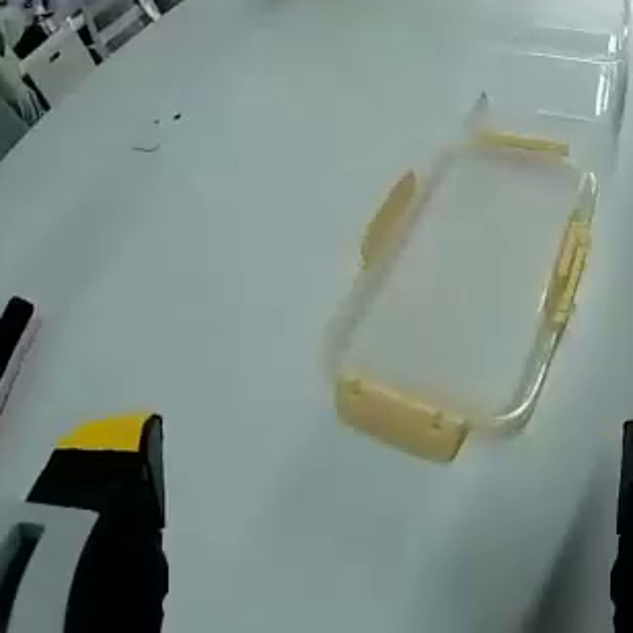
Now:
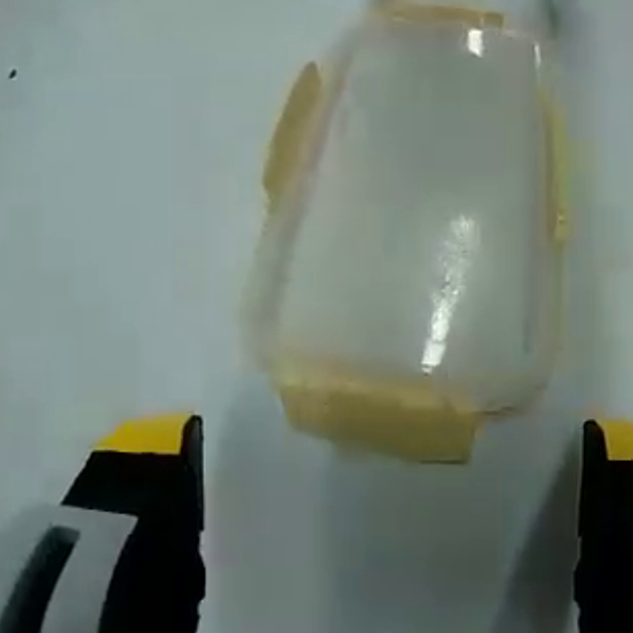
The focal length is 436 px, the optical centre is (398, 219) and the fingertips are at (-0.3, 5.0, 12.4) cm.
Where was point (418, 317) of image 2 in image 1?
[445, 360]
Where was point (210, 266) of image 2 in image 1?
[311, 302]
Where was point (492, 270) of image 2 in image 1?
[505, 339]
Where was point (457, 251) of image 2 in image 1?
[484, 323]
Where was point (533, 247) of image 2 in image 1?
[538, 326]
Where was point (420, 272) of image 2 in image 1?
[455, 332]
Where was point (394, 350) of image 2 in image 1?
[425, 379]
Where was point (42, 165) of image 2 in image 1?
[191, 196]
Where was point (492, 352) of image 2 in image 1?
[488, 392]
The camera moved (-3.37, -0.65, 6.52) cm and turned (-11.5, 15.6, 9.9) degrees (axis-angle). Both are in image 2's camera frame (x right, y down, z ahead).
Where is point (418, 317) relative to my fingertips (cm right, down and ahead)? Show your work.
Same point in image 1: (445, 360)
Lens distortion: small
Corrected for the turn = (445, 360) rotated by (11.5, -15.6, -9.9) degrees = (342, 269)
Shift in x = 342 - 418 = -76 px
Pixels from centre = 342 - 398 = -56 px
Depth = (focal length * move right - pixels from centre * move ahead) / shift = (436 * (-3.37) - (-56) * 6.52) / (-76) = (-1469.32 - (-365.12)) / (-76) = -1104.2 / (-76) = 14.5 cm
Right of the camera = (x - centre x) * depth / focal length = (418 - 398) * 14.5 / 436 = 0.7 cm
Down from the camera = (y - centre y) * depth / focal length = (317 - 219) * 14.5 / 436 = 3.3 cm
Offset = (right, down, depth) - fingertips = (0.7, 3.3, 14.5) - (-0.3, 5.0, 12.4) = (1.0, -1.7, 2.1) cm
Would closing now pinch that exact spot? no
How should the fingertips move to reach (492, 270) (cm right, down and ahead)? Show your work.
Same point in image 1: (505, 339)
Lens distortion: small
Corrected for the turn = (505, 339) rotated by (11.5, -15.6, -9.9) degrees = (393, 237)
Shift in x = 393 - 492 = -99 px
Pixels from centre = 393 - 398 = -5 px
Depth = (focal length * move right - pixels from centre * move ahead) / shift = (436 * (-3.37) - (-5) * 6.52) / (-99) = (-1469.32 - (-32.6)) / (-99) = -1436.72 / (-99) = 14.5 cm
Right of the camera = (x - centre x) * depth / focal length = (492 - 398) * 14.5 / 436 = 3.1 cm
Down from the camera = (y - centre y) * depth / focal length = (270 - 219) * 14.5 / 436 = 1.7 cm
Offset = (right, down, depth) - fingertips = (3.1, 1.7, 14.5) - (-0.3, 5.0, 12.4) = (3.4, -3.3, 2.1) cm
Would closing now pinch that exact spot? no
